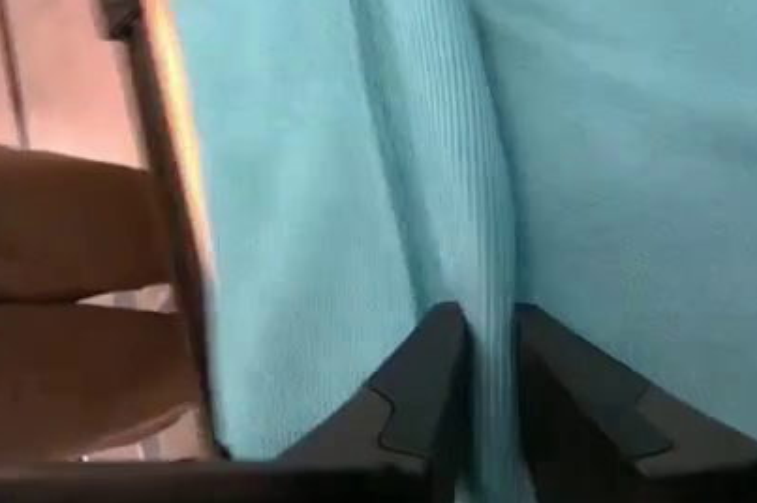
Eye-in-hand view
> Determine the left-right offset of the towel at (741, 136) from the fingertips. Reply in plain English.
To line the gripper up with the towel at (741, 136), it needs to move 36 millimeters right.
